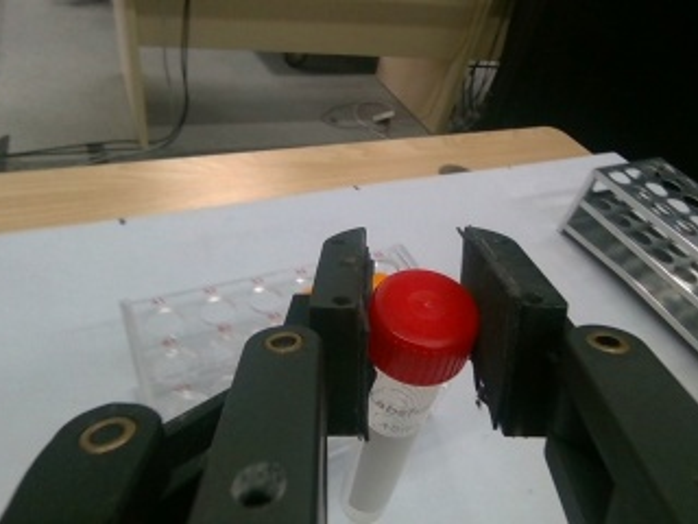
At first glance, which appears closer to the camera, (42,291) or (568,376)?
(568,376)

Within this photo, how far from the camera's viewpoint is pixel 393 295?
3.83 inches

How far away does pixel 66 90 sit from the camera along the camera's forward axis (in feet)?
5.75

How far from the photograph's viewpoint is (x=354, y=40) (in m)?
1.57

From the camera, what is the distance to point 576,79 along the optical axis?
1254 millimetres

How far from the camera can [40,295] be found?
29.8 centimetres

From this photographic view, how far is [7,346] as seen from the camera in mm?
271

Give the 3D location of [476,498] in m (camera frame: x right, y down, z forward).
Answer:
(0.070, 0.129, 0.255)

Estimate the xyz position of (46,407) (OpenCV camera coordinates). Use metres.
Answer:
(-0.157, 0.075, 0.250)

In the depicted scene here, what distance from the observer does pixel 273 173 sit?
47.0cm

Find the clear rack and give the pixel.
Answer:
(221, 337)

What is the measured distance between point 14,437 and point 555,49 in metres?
1.47

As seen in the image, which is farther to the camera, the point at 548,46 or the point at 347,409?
the point at 548,46

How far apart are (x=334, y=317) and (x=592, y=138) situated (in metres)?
1.38

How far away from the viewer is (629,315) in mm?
387

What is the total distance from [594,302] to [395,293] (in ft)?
1.16

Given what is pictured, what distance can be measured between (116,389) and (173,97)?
1.77 metres

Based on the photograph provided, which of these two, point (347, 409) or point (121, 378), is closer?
point (347, 409)
